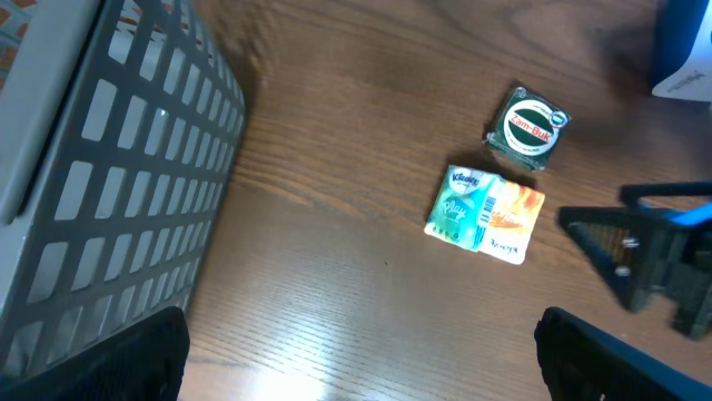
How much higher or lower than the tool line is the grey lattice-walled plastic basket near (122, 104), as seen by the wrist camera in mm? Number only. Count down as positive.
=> -39
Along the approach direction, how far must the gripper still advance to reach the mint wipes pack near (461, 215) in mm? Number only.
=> 229
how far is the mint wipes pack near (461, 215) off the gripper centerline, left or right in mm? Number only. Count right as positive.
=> +96
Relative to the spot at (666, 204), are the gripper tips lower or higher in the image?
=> lower
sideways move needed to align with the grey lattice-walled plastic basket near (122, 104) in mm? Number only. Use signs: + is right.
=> -111
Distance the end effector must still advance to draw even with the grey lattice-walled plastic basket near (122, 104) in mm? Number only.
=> 102
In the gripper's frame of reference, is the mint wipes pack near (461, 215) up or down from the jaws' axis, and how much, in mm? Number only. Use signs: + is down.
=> +90
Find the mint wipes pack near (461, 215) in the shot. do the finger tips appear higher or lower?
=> lower
